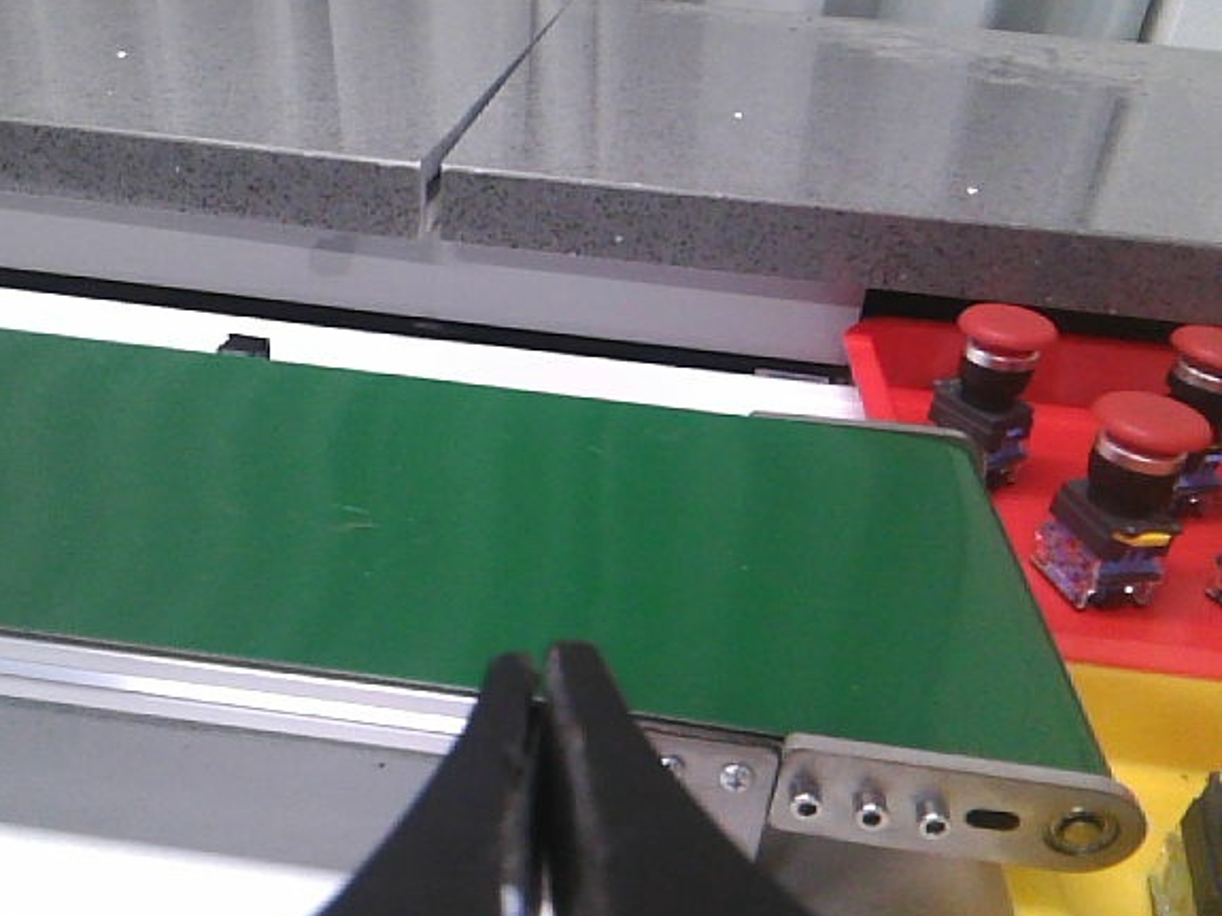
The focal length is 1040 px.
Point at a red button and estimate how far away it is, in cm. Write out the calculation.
Location: (997, 326)
Endpoints: (963, 329), (1055, 329)
Apparent size = 1055 - 963 = 92 px
True size ~ 3.6 cm
Distance = focal length * true size / apparent size = 1040 * 3.6 / 92 = 40.7 cm
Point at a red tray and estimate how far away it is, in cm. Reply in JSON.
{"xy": [897, 358], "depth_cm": 52.8}
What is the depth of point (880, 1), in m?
1.000
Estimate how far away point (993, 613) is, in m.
0.283
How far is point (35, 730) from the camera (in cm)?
26.9
